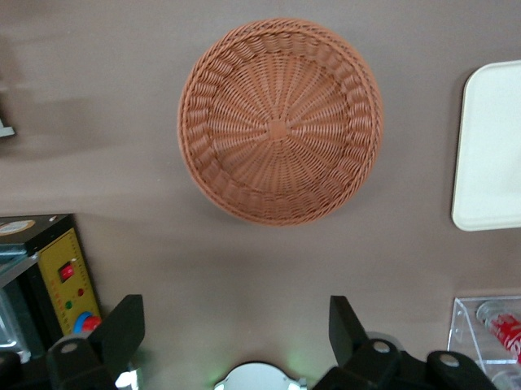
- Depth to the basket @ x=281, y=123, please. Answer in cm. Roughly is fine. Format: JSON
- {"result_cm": 49}
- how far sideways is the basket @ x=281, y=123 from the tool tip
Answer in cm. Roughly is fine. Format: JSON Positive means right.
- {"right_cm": 4}
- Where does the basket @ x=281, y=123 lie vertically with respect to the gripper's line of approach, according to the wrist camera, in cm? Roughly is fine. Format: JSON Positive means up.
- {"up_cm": 11}
